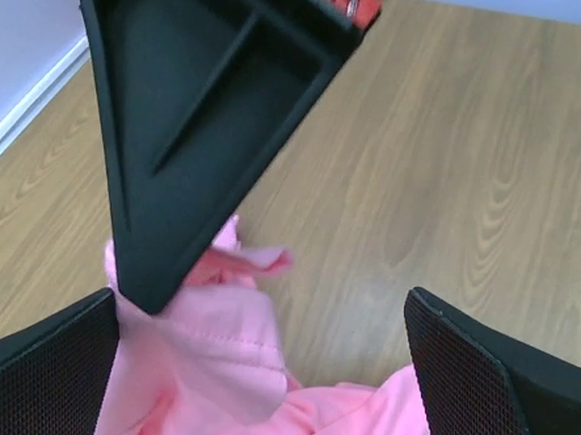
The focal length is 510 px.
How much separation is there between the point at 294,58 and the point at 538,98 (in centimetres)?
48.2

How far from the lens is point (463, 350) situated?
10.3 cm

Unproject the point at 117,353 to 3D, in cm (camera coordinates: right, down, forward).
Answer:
(-5.3, 4.2, 15.4)

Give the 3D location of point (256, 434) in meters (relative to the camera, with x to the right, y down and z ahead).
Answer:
(-0.025, 0.159, 0.369)

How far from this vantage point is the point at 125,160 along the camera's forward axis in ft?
0.440

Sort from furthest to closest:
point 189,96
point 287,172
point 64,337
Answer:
1. point 287,172
2. point 189,96
3. point 64,337

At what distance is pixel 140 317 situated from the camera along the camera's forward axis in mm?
143

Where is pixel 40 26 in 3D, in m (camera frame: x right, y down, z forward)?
(-0.302, -0.230, 0.619)

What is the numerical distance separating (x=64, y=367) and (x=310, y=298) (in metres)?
0.331

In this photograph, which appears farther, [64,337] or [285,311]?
[285,311]

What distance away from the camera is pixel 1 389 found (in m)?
0.085

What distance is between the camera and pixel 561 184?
1.551 ft

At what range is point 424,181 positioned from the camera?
490mm

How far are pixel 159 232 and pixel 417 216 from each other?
0.363 metres

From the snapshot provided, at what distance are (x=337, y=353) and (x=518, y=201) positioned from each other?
21.8 centimetres

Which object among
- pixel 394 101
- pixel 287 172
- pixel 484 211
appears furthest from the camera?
pixel 394 101

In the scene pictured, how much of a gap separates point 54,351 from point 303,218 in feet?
1.249

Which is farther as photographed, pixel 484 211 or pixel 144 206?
pixel 484 211

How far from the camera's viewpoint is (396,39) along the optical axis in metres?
0.611

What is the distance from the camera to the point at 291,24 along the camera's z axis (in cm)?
12.8

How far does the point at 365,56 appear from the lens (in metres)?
0.599

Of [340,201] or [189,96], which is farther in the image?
[340,201]

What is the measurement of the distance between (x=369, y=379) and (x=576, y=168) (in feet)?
0.924
